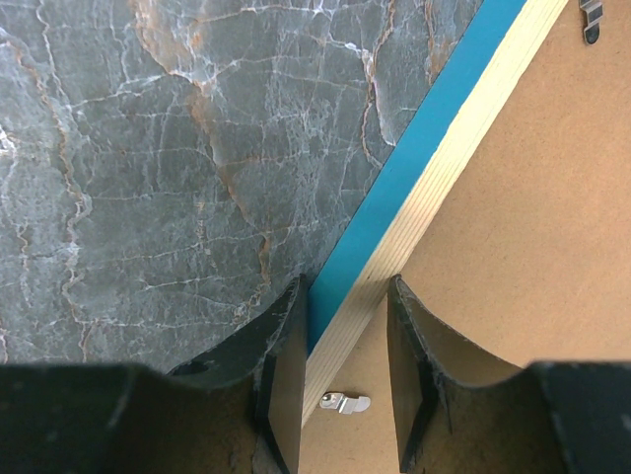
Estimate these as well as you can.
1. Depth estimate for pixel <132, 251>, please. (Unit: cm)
13 centimeters.
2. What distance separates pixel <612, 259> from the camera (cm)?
21 centimeters.
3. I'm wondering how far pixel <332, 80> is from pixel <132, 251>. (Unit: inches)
3 inches.
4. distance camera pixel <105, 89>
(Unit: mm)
110 millimeters.
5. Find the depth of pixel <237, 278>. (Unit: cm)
14 centimeters.
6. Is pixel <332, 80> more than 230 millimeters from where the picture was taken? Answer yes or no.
No.
